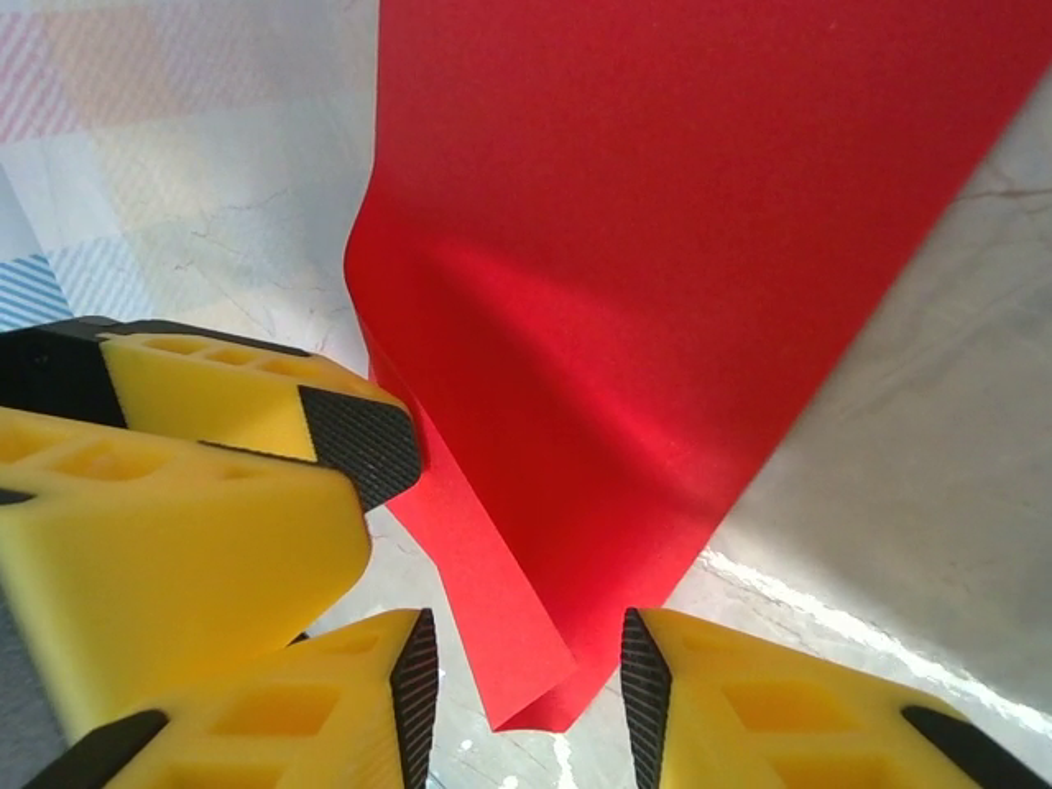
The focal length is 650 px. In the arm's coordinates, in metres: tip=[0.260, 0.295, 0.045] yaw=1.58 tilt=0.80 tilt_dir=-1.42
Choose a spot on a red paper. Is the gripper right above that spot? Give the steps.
Red paper: pixel (641, 212)
Going straight down, the gripper lands at: (662, 525)
Gap right in the picture ≈ -0.011 m
Gap up in the picture ≈ 0.053 m
Picture right, in the arm's axes = (cos(yaw), sin(yaw)) = (cos(1.58), sin(1.58)) = (-0.009, 1.000)
Picture up, in the arm's axes = (-sin(yaw), cos(yaw)) = (-1.000, -0.009)
Move = gap right × picture right + gap up × picture up = -0.011 × (-0.009, 1.000) + 0.053 × (-1.000, -0.009) = (-0.053, -0.011) m
New position = tip + move = (0.260, 0.295) + (-0.053, -0.011) = (0.207, 0.284) m
Length of the move = √((-0.053)² + (-0.011)²) = 0.054 m
Lined up (within 0.02 m)? 0.054 ≥ 0.02, so no
